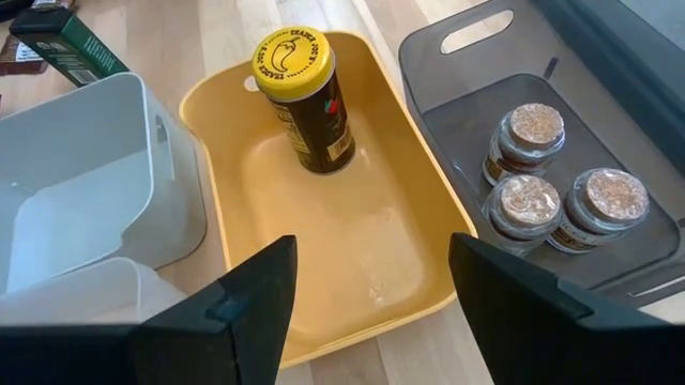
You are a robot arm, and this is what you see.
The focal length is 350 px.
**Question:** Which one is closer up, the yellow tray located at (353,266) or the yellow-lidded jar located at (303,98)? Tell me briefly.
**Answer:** The closer one is the yellow-lidded jar.

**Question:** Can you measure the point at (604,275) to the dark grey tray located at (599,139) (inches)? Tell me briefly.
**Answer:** Straight line: 4.2 in.

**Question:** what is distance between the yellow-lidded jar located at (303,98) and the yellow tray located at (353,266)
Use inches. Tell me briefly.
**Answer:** My estimate is 4.9 in.

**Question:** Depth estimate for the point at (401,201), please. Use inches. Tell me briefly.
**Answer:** It's 10.5 in away.

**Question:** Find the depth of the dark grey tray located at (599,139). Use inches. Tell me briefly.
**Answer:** 10.5 in, roughly.

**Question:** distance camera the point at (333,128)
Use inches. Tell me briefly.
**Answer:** Close to 9.5 in.

